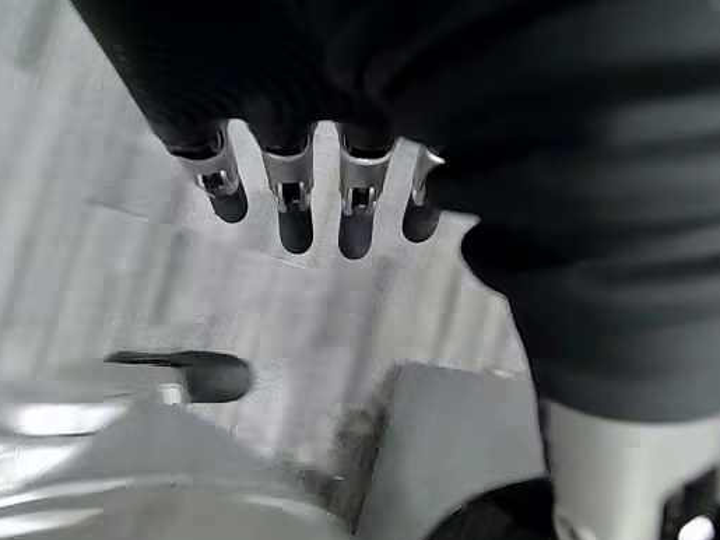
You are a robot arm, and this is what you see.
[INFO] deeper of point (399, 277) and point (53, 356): Point (399, 277).
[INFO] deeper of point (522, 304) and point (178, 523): Point (178, 523).
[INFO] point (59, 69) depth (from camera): 55.6 cm.
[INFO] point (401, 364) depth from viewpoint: 65.3 cm.
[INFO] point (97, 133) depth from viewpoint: 56.0 cm.
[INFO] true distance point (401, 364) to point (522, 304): 60.1 cm.
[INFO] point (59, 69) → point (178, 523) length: 61.6 cm.
